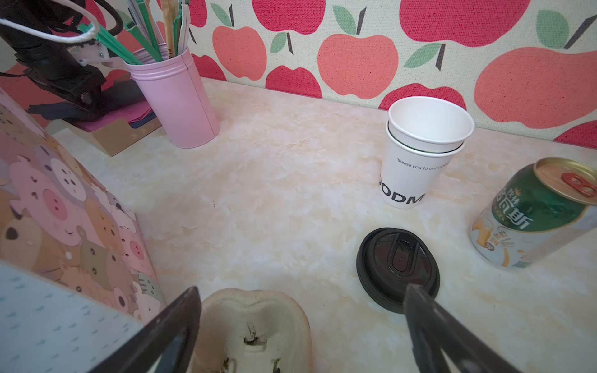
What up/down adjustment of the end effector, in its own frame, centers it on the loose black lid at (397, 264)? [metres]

Go 0.10 metres down.

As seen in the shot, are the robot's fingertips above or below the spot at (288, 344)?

The robot's fingertips appear above the spot at (288, 344) in the shot.

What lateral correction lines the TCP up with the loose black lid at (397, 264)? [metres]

Looks like 0.11 metres right.

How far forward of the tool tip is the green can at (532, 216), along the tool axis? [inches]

4 inches more.

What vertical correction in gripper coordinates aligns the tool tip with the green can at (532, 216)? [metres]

Move the gripper 0.03 metres down.

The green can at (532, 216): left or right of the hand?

Right, judging by the image.

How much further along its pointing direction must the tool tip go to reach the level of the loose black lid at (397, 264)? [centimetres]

Roughly 10 centimetres ahead of the tips.

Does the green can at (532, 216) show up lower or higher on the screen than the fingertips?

In the shot, the green can at (532, 216) appears higher than the fingertips.

